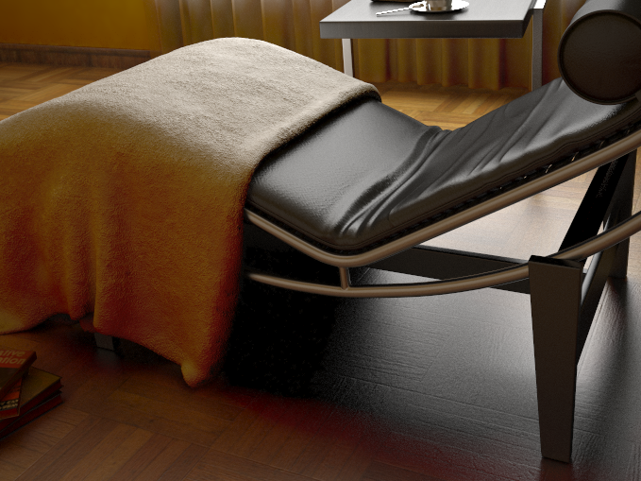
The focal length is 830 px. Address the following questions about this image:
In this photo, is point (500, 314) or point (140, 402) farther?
point (500, 314)

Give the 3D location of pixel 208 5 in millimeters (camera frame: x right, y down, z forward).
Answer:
(-481, -1001, 3483)

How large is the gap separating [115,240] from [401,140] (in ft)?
2.00

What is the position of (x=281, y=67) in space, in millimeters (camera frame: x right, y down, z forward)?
(-86, -381, 1814)

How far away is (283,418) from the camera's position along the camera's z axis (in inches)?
58.6

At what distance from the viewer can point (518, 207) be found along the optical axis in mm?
2187

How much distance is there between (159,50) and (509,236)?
220cm

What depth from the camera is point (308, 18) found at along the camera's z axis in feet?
10.8

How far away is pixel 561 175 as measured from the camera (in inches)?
45.5

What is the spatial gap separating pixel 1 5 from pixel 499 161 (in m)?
3.60

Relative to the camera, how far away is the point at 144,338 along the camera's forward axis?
163 centimetres

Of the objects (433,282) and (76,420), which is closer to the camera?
(433,282)

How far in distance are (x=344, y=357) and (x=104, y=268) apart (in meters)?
0.48

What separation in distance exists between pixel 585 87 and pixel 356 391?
2.32 ft

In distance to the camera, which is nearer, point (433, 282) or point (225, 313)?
point (433, 282)

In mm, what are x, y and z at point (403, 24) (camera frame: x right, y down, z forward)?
(200, -519, 1960)

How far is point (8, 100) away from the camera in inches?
140

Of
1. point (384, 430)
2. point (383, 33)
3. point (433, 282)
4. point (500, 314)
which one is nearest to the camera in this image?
point (433, 282)

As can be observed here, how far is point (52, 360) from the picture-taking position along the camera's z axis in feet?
5.61

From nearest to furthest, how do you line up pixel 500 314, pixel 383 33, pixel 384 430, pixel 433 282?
1. pixel 433 282
2. pixel 384 430
3. pixel 500 314
4. pixel 383 33

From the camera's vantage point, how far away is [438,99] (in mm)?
3102

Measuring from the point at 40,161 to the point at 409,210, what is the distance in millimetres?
734

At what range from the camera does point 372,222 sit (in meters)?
1.38
